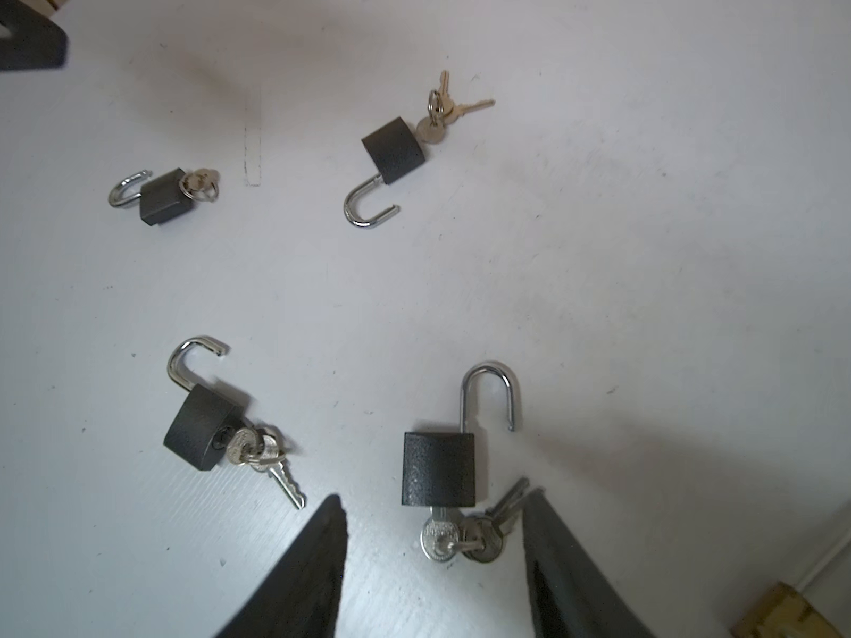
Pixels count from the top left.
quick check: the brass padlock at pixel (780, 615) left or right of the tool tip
right

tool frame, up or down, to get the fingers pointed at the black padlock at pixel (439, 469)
down

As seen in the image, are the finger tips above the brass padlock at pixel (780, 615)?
yes

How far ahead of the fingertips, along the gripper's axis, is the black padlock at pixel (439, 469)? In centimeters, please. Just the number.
4.7

